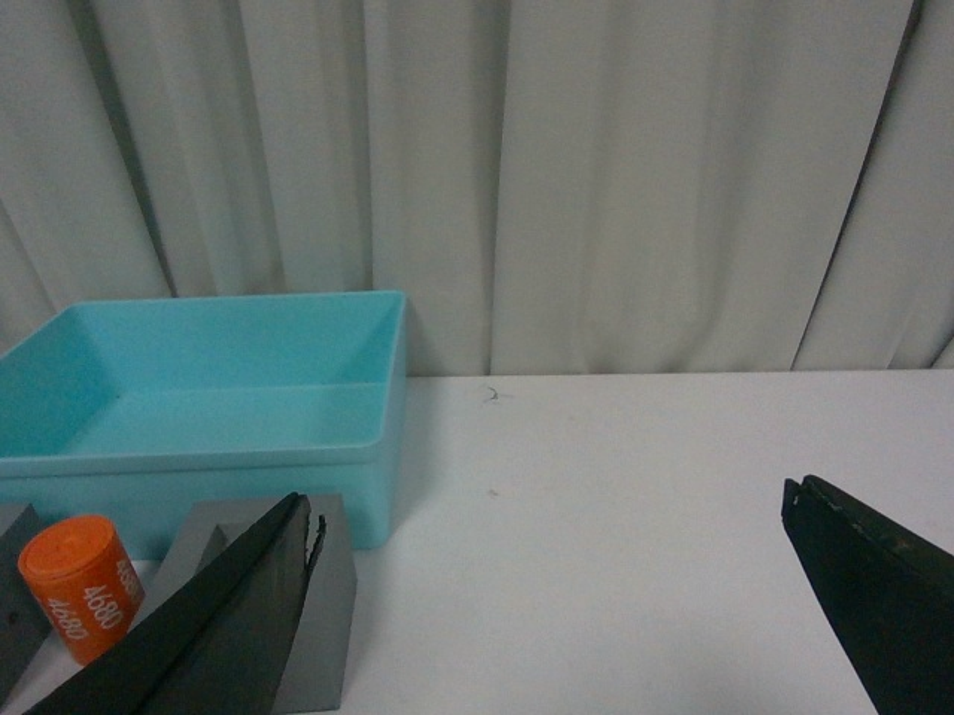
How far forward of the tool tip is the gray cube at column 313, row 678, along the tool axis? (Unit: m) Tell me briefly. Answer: Close to 0.108 meters.
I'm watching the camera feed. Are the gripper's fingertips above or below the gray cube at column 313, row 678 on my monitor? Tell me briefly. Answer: The gripper's fingertips appear above the gray cube at column 313, row 678 in the 2D image.
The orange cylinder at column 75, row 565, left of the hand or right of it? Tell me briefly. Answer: For the orange cylinder at column 75, row 565, it's left.
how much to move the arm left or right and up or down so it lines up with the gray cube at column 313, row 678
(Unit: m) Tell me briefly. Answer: It needs 0.094 meters to the left and 0.226 meters down.
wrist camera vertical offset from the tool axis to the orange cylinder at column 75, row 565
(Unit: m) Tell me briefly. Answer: About 0.182 meters down.
